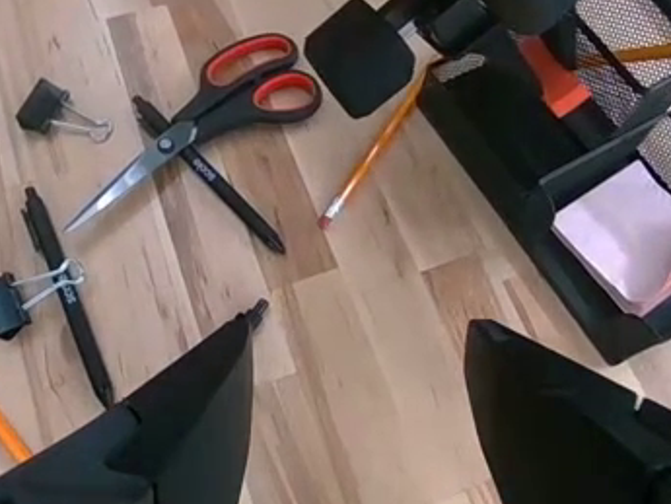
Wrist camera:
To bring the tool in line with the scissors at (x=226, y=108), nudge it left.
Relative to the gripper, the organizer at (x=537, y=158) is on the right.
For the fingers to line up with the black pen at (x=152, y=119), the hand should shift 110 mm to the left.
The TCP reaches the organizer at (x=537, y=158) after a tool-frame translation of 124 mm to the right, 33 mm down and 270 mm forward.
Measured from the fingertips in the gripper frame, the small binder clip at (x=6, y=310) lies 174 mm to the left, 101 mm down and 207 mm forward.
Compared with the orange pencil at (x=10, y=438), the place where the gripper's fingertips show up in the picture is higher.
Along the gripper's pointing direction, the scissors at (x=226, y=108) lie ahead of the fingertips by 304 mm.
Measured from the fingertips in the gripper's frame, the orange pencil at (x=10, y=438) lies 164 mm to the left, 154 mm down and 168 mm forward.
